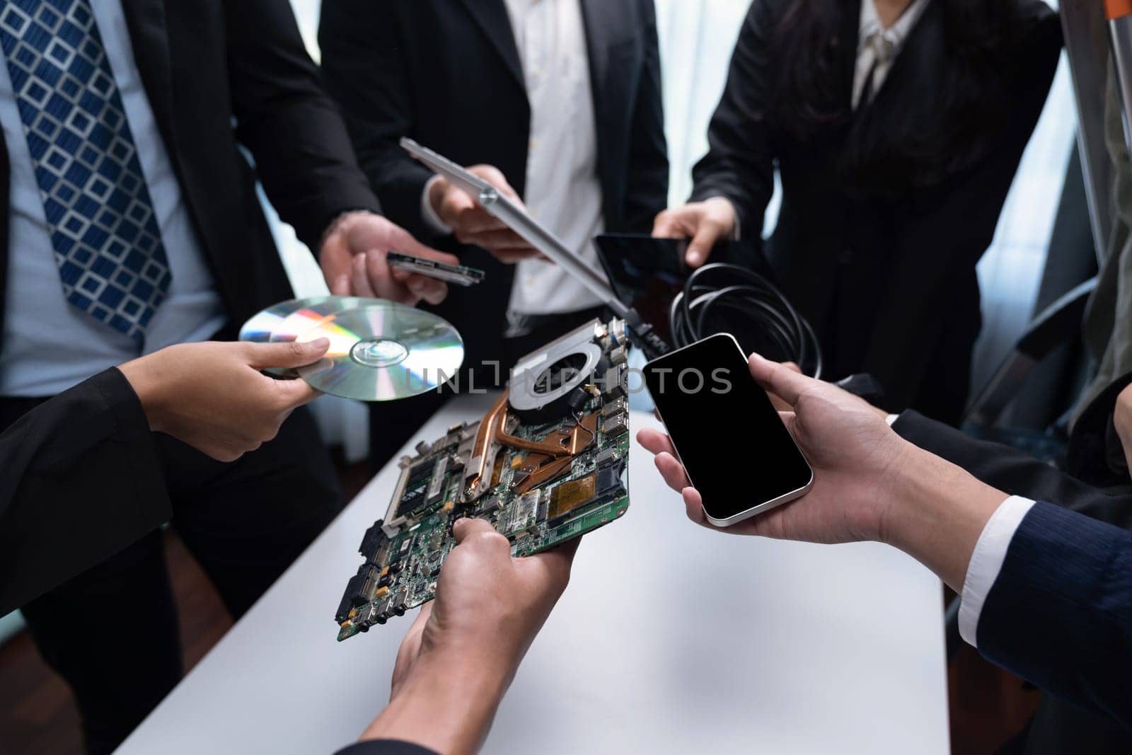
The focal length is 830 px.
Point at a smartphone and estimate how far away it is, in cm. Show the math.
Position in the image: (726, 430)
Edge pixels: (678, 349), (771, 507)
Size in pixels = √((771 − 678)² + (507 − 349)²) = 183 px
Actual size ≈ 10.2 cm
Depth = focal length × actual size ÷ size in pixels = 830 × 10.2 ÷ 183 = 46.3 cm
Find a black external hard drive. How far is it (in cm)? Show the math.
Position in the image: (436, 269)
Edge pixels: (386, 258), (482, 279)
Size in pixels = √((482 − 386)² + (279 − 258)²) = 98 px
Actual size ≈ 6.4 cm
Depth = focal length × actual size ÷ size in pixels = 830 × 6.4 ÷ 98 = 54.2 cm
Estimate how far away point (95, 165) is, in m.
0.483
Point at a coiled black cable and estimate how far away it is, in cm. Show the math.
Position in the image: (744, 316)
Edge pixels: (682, 291), (821, 347)
Size in pixels = √((821 − 682)² + (347 − 291)²) = 150 px
Actual size ≈ 10.7 cm
Depth = focal length × actual size ÷ size in pixels = 830 × 10.7 ÷ 150 = 59.2 cm
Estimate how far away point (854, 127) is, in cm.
72.5
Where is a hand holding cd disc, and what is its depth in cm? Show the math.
Position in the image: (362, 344)
Edge pixels: (245, 324), (462, 362)
Size in pixels = √((462 − 245)² + (362 − 324)²) = 220 px
Actual size ≈ 13.2 cm
Depth = focal length × actual size ÷ size in pixels = 830 × 13.2 ÷ 220 = 49.8 cm
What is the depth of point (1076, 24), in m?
0.603
